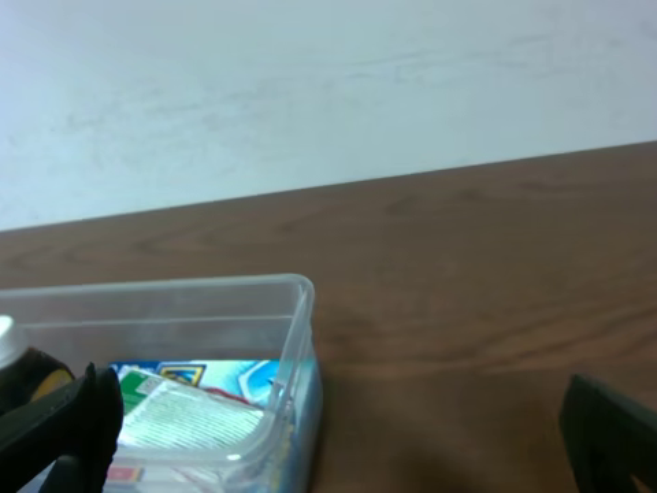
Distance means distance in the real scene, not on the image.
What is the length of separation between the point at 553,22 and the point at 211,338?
0.50 metres

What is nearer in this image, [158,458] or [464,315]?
[158,458]

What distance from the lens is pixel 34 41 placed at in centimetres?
54.9

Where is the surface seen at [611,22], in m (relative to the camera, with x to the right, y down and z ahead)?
(0.324, -0.256, 0.493)

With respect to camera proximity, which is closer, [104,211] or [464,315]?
[464,315]

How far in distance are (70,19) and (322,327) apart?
1.565 ft

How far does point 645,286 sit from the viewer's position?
35.6cm

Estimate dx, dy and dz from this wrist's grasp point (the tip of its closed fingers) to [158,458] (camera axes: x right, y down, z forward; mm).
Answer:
(-79, 61, 106)

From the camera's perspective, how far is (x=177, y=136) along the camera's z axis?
1.966 ft

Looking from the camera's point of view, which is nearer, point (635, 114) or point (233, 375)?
point (233, 375)

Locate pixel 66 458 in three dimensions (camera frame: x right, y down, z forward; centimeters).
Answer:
(-4.8, 3.9, 8.3)

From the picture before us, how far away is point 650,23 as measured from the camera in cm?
49.2

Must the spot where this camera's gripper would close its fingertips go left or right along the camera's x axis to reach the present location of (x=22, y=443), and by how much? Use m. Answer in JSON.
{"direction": "left", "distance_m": 0.049}

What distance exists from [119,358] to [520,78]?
527 mm

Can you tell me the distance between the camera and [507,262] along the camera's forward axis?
1.364ft

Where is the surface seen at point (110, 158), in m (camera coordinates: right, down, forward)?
(-0.305, -0.124, 0.627)

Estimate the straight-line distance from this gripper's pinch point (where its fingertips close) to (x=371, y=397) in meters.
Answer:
0.24

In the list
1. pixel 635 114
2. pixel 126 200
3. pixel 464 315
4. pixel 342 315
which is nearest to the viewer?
pixel 464 315

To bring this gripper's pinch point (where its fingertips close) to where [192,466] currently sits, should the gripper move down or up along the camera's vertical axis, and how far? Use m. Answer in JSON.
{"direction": "down", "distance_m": 0.063}

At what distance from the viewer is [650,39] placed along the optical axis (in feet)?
1.64

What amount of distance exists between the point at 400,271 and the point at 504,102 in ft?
0.91

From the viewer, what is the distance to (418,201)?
21.38 inches

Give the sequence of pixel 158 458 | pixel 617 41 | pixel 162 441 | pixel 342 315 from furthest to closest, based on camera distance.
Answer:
pixel 617 41
pixel 342 315
pixel 162 441
pixel 158 458

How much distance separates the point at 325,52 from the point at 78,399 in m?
0.51

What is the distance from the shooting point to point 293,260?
487 millimetres

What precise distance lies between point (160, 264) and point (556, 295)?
0.43m

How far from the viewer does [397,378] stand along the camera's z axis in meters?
0.33
